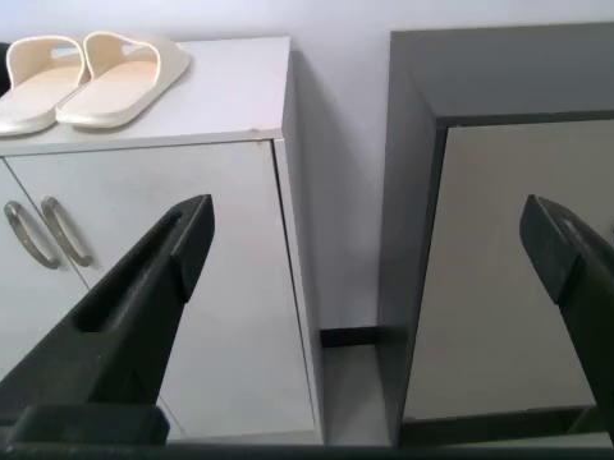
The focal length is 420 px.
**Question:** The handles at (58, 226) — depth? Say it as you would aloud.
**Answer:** fifty-six centimetres

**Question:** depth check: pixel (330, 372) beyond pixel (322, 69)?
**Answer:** yes

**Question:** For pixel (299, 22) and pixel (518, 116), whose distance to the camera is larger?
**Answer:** pixel (299, 22)

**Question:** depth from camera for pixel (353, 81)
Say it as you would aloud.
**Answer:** seventy-five centimetres

